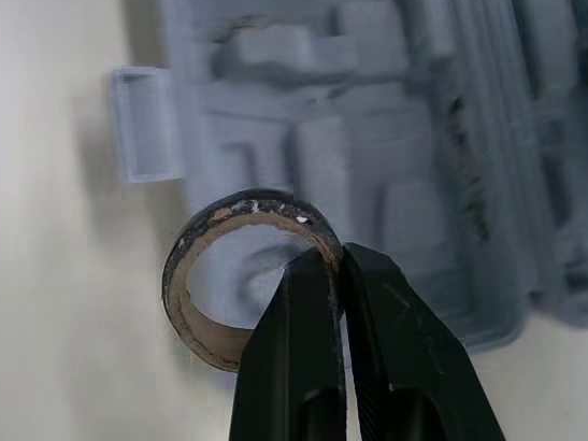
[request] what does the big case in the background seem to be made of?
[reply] it looks like molded plastic.
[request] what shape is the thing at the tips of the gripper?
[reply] it's a round ring with an open middle.
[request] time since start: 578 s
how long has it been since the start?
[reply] it's been 578 seconds since the start.
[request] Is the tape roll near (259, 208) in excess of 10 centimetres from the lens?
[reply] no
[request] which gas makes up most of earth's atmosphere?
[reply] nitrogen makes up most of it, at about 78 percent.
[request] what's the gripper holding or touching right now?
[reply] it has what looks like a roll of dark tape at its fingertips.
